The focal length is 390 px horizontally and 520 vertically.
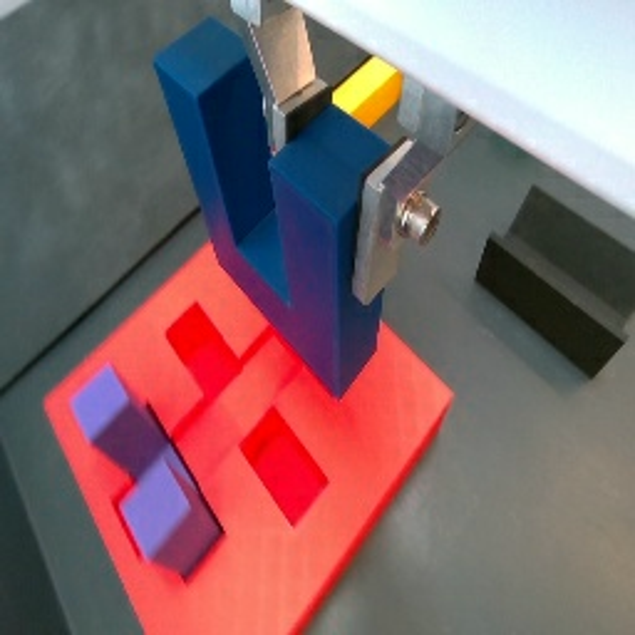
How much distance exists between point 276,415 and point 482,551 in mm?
173

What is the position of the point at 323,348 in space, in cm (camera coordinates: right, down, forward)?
(0.6, 1.0, 18.2)

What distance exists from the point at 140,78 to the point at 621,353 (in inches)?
20.18

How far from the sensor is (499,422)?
326 mm

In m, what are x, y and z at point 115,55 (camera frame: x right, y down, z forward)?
(-0.204, -0.208, 0.402)

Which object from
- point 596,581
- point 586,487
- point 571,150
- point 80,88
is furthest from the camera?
point 80,88

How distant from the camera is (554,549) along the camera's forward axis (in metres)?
0.284

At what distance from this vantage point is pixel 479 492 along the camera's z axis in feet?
1.001

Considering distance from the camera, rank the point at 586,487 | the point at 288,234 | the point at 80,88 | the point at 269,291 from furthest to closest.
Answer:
1. the point at 80,88
2. the point at 586,487
3. the point at 269,291
4. the point at 288,234

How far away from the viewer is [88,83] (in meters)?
0.393

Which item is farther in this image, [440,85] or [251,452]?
[251,452]

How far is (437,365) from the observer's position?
35.2cm

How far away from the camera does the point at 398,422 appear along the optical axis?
0.917 ft

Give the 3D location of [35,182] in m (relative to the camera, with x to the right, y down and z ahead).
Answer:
(-0.271, -0.103, 0.380)

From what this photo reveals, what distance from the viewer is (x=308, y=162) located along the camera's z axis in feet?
0.426

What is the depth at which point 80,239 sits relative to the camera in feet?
1.316

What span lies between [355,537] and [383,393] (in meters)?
0.079

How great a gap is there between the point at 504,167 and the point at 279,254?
0.357m

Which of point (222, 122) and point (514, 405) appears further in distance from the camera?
point (514, 405)

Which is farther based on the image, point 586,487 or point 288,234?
point 586,487

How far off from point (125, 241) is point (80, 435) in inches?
7.12

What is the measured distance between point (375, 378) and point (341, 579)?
4.56 inches

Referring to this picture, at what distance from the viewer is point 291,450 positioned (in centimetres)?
32.2
